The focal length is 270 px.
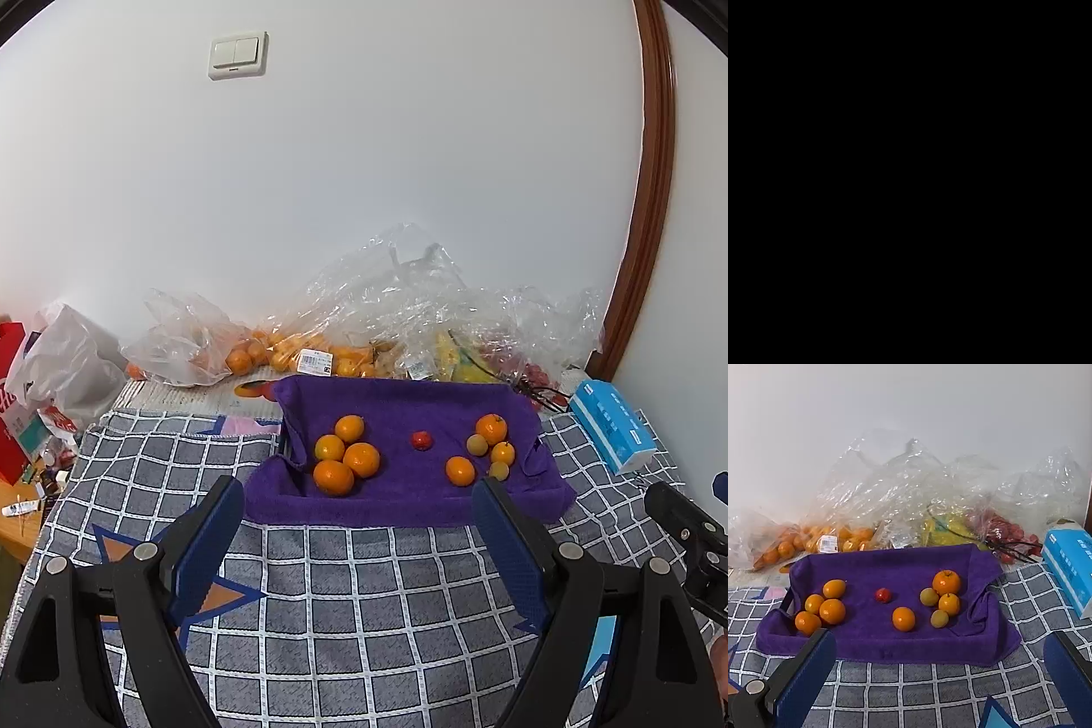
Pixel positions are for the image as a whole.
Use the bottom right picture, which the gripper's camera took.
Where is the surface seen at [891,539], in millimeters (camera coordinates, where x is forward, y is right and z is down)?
(516, -35, -13)

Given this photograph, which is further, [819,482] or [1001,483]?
[819,482]

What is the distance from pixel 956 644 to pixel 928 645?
3.5 centimetres

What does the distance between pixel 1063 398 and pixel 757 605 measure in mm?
769

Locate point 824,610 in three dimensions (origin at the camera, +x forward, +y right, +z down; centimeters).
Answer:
(38.1, -13.0, 9.5)

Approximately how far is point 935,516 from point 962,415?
8.75 inches

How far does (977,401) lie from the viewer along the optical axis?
1.594ft

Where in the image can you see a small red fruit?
[883, 594]

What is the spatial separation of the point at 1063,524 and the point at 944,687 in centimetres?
48.9

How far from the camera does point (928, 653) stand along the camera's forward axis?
312 mm

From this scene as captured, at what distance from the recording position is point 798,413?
0.506 metres

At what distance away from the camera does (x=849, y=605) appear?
42.3 cm

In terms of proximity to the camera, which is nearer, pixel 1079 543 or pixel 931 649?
pixel 931 649

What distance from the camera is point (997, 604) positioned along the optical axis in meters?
0.348

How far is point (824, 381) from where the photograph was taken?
471mm

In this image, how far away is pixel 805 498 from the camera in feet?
2.015

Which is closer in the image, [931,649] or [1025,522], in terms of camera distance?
[931,649]

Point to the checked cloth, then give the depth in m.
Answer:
[891,714], 0.264 m

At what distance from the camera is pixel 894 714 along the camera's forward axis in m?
0.263
